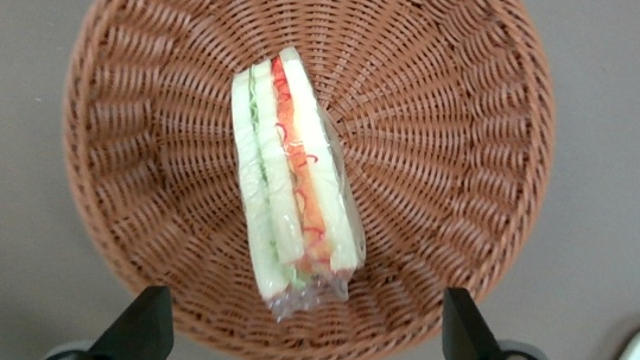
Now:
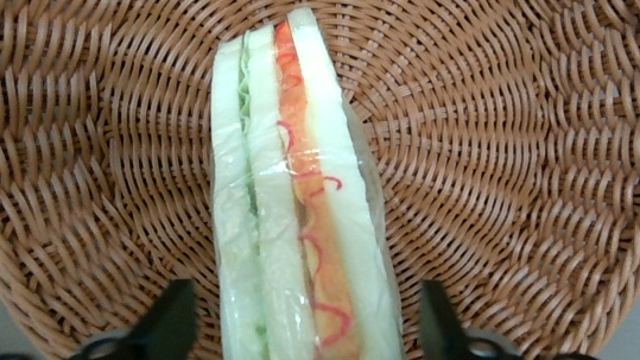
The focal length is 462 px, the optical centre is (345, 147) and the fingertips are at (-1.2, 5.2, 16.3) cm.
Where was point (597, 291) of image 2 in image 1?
[504, 228]
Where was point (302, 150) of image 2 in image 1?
[292, 140]
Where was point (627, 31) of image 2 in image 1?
[507, 49]
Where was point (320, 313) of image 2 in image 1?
[306, 232]
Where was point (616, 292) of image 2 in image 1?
[516, 227]
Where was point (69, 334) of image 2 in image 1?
[145, 276]
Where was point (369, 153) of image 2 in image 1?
[340, 142]
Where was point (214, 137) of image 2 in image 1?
[236, 136]
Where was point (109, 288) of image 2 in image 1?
[168, 248]
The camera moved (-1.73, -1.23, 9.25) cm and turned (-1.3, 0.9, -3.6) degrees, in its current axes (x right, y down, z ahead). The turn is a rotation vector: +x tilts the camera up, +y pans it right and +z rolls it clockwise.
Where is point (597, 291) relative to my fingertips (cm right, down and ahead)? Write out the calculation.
Match in image 1: (504, 228)
Lens distortion: small
With the camera's turn undone = (504, 228) rotated by (1.3, -0.9, 3.6) degrees = (490, 226)
Shift in x = 490 - 597 = -107 px
Pixels from centre = 490 - 345 = 145 px
Depth = (focal length * move right - pixels from centre * move ahead) / shift = (462 * (-1.73) - 145 * 9.25) / (-107) = (-799.26 - 1341.25) / (-107) = -2140.51 / (-107) = 20.0 cm
Right of the camera = (x - centre x) * depth / focal length = (597 - 345) * 20.0 / 462 = 10.9 cm
Down from the camera = (y - centre y) * depth / focal length = (291 - 147) * 20.0 / 462 = 6.2 cm
Offset = (right, down, depth) - fingertips = (10.9, 6.2, 20.0) - (-1.2, 5.2, 16.3) = (12.1, 1.0, 3.7) cm
Between the fingers? no
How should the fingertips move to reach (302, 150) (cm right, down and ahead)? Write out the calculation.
Match in image 1: (292, 140)
Lens distortion: small
With the camera's turn undone = (292, 140) rotated by (1.3, -0.9, 3.6) degrees = (285, 126)
Shift in y = 126 - 150 = -24 px
Pixels from centre = 126 - 147 = -21 px
Depth = (focal length * move down - pixels from centre * move ahead) / shift = (462 * (-1.23) - (-21) * 9.25) / (-24) = (-568.26 - (-194.25)) / (-24) = -374.01 / (-24) = 15.6 cm
Right of the camera = (x - centre x) * depth / focal length = (302 - 345) * 15.6 / 462 = -1.5 cm
Down from the camera = (y - centre y) * depth / focal length = (150 - 147) * 15.6 / 462 = 0.1 cm
Offset = (right, down, depth) - fingertips = (-1.5, 0.1, 15.6) - (-1.2, 5.2, 16.3) = (-0.3, -5.1, -0.7) cm
Between the fingers? no
